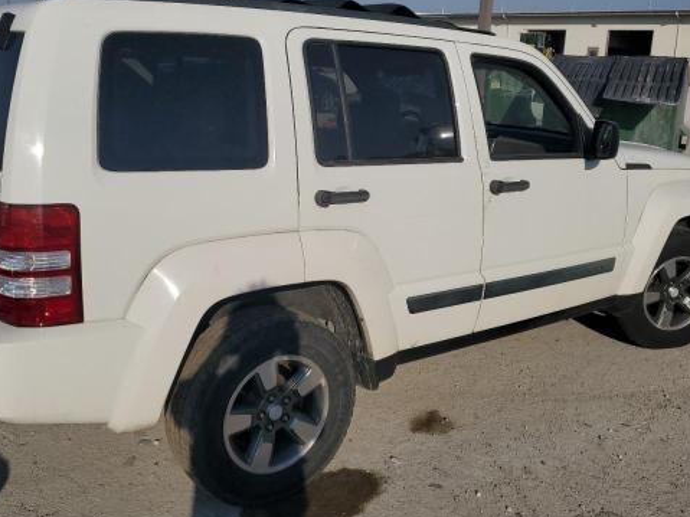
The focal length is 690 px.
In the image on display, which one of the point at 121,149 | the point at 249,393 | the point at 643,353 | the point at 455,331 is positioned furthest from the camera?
the point at 643,353

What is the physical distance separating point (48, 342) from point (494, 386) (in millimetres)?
2519

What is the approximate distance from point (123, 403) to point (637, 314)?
10.4ft

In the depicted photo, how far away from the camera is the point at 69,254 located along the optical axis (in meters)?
2.24

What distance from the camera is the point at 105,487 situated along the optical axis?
2.94 metres

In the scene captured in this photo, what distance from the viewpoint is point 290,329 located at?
2.69 meters

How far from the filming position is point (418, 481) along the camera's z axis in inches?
119

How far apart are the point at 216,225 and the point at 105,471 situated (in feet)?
4.39

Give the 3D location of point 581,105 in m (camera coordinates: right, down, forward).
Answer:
(1.26, -0.81, 3.66)

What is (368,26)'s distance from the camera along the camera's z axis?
290 cm

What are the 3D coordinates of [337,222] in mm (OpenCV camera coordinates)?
(-29, -145, 2749)

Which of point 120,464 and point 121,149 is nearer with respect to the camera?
point 121,149

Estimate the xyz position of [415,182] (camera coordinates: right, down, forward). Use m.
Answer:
(0.30, -0.33, 2.95)

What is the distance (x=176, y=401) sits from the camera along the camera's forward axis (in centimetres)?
258

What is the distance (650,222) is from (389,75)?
1.90m

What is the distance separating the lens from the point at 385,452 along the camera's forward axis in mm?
3245

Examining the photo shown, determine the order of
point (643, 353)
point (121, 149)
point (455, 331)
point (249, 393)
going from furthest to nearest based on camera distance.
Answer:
point (643, 353) > point (455, 331) > point (249, 393) > point (121, 149)

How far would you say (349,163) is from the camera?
2.79m

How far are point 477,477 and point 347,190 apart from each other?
4.59 ft

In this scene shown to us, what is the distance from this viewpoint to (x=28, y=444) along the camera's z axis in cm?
321

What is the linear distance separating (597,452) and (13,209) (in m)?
2.71

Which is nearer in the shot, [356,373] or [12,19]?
[12,19]

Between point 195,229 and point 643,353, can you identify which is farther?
point 643,353
